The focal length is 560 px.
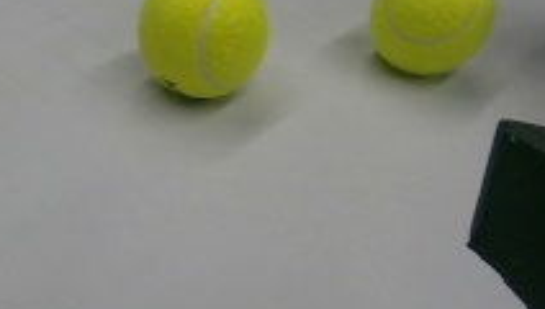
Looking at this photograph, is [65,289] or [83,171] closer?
[65,289]

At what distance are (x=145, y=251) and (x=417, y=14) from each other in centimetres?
19.7

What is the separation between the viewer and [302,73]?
0.336 metres

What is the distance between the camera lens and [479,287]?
0.772 ft

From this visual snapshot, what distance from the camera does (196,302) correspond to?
20.0 centimetres

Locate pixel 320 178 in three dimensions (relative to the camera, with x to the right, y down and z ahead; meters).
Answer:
(0.021, 0.012, 0.266)

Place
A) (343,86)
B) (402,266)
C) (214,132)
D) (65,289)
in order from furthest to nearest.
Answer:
1. (343,86)
2. (214,132)
3. (402,266)
4. (65,289)

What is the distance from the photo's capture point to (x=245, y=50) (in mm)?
273

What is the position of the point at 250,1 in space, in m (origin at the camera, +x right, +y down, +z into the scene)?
(-0.011, -0.073, 0.271)

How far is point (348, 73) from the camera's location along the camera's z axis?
1.132ft

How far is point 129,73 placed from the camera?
11.93 inches

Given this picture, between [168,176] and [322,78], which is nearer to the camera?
[168,176]

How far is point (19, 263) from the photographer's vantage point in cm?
19.5

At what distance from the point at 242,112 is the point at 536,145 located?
0.220 meters

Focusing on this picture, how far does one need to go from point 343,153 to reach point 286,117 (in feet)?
0.118

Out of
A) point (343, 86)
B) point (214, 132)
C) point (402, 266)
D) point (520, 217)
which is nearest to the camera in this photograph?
point (520, 217)

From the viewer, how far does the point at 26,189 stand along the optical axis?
223mm

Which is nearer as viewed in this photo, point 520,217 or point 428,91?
point 520,217

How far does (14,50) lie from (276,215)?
0.589 feet

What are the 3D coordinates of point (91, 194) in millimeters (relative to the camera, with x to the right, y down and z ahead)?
(-78, 17, 230)

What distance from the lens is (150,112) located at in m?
0.281

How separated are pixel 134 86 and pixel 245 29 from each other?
7.0cm

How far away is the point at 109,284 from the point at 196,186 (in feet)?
0.213
